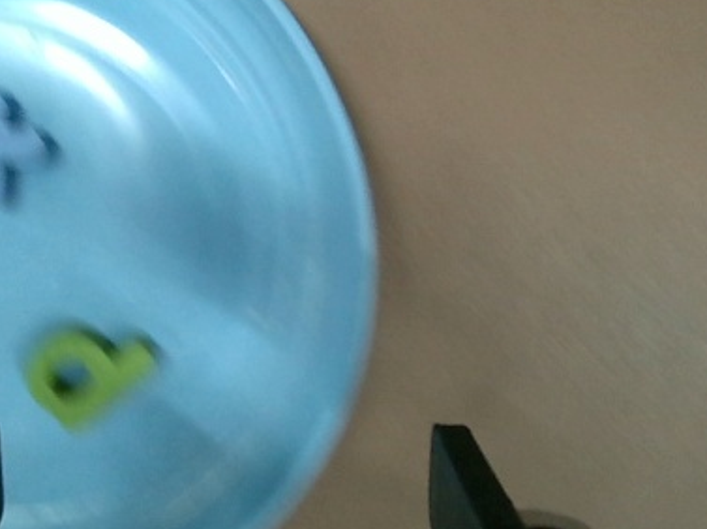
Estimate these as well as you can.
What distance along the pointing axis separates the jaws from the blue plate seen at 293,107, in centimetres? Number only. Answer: 1.7
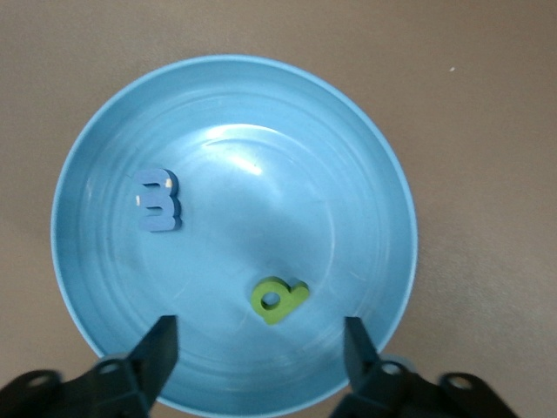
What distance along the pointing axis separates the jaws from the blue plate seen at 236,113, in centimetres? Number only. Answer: 3.7
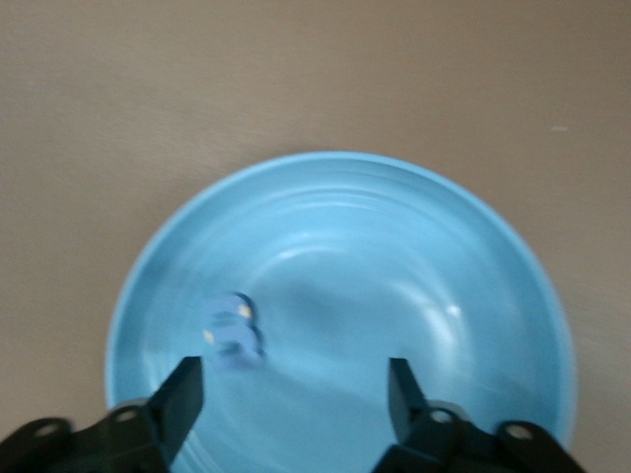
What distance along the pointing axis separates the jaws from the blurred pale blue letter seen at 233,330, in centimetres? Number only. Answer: 1.7
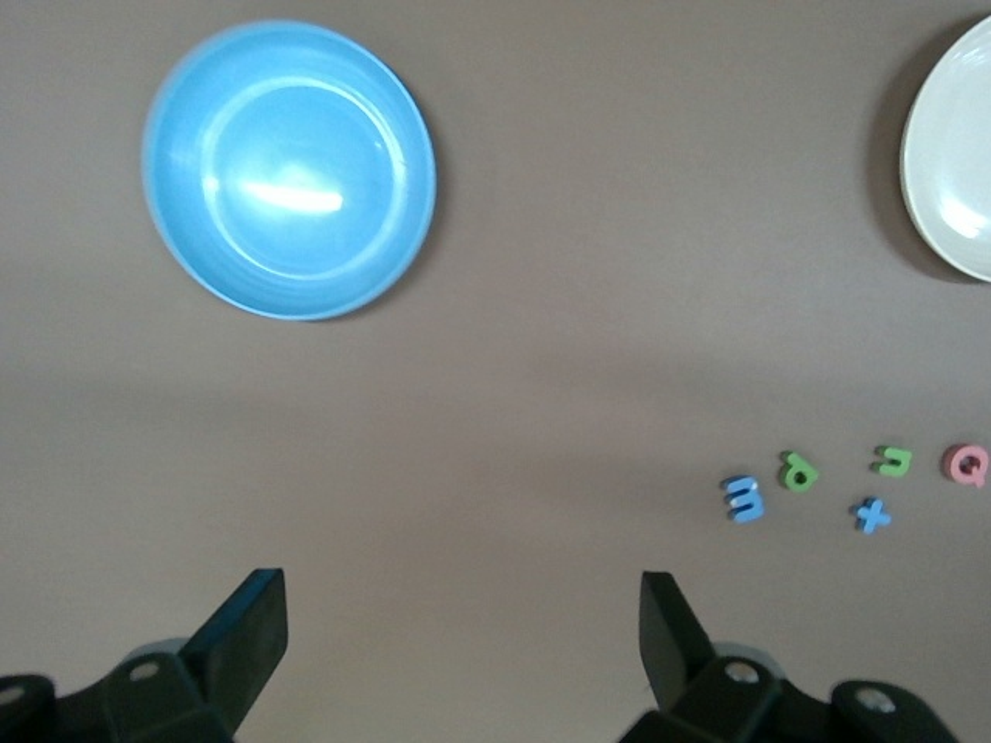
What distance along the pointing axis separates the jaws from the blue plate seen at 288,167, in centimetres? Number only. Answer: 29.0
